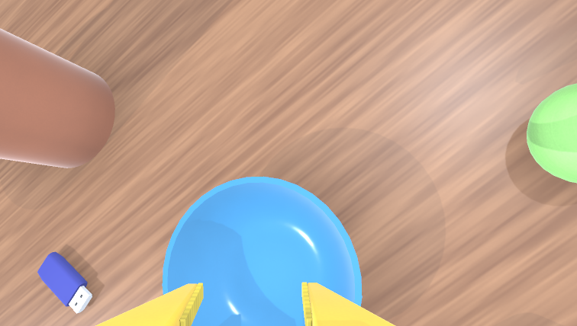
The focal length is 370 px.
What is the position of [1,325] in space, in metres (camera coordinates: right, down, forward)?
(-0.198, 0.112, 0.252)

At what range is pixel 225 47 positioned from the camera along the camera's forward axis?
23.4 cm

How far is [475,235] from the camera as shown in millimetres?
183

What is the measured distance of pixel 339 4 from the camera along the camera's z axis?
8.57 inches

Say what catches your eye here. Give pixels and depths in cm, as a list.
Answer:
- mug [26, 100]: 18.9 cm
- bowl [259, 260]: 20.6 cm
- ball [570, 133]: 14.4 cm
- plug [65, 282]: 23.3 cm

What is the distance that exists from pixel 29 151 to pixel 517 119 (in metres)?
0.263

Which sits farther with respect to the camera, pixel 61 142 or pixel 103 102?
pixel 103 102

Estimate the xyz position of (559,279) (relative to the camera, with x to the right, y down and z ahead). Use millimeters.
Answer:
(123, 53, 171)

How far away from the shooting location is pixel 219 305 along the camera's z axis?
0.203m

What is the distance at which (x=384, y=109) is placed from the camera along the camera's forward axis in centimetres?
20.2

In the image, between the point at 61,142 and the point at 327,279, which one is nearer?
the point at 327,279

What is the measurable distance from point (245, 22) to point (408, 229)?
0.516ft

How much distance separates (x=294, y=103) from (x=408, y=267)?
0.109 metres

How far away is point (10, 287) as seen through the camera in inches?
10.02

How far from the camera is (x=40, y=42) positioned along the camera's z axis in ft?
0.914

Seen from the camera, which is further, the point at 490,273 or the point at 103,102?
the point at 103,102

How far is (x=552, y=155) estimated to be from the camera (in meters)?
0.152

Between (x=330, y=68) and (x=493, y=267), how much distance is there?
132mm
